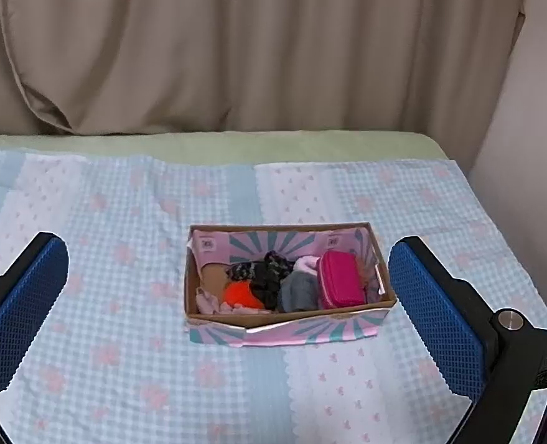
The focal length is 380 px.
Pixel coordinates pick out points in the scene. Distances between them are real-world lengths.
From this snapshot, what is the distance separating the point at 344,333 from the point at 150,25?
758mm

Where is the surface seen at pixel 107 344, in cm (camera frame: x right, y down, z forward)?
(-25.9, 21.5, 56.7)

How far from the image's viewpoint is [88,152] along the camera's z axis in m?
0.870

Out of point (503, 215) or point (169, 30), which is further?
point (503, 215)

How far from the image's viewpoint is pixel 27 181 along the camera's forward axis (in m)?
0.766

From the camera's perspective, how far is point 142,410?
50.7cm

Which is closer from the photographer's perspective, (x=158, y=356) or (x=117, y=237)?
(x=158, y=356)

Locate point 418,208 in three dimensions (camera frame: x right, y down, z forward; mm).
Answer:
(336, -19, 848)

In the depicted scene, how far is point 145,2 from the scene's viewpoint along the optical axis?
2.355 ft

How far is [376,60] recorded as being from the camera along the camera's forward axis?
0.963 meters

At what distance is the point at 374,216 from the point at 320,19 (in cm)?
49.7

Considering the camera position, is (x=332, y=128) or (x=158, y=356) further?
(x=332, y=128)

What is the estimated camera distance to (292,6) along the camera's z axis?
2.674 ft

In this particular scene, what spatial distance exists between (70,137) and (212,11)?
50.2cm

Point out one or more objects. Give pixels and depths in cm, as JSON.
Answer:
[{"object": "small cardboard box", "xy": [286, 327], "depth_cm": 56.7}, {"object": "blue checked cover", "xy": [118, 377], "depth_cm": 53.5}, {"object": "grey roll", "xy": [299, 291], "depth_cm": 60.7}, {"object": "magenta pouch", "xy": [342, 286], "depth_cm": 60.4}]

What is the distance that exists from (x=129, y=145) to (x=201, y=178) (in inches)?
9.01

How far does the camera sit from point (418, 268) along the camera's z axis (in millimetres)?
103

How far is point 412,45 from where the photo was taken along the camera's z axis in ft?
3.116
